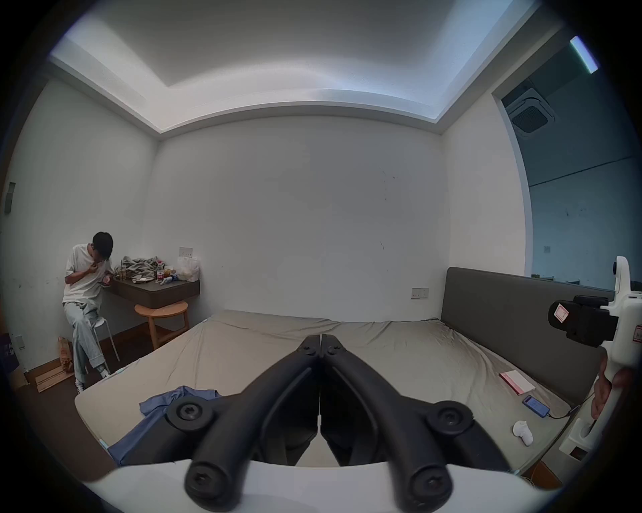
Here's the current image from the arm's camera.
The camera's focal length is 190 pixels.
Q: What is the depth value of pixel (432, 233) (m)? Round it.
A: It's about 1.50 m away.
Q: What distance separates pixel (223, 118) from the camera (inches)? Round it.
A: The depth is 57 in.
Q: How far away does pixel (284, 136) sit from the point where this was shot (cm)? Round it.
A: The camera is 151 cm from pixel (284, 136).
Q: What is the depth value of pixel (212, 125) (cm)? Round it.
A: I'd say 150 cm.
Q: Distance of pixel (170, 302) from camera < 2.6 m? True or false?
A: True
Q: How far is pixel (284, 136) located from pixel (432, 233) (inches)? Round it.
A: roughly 64 in
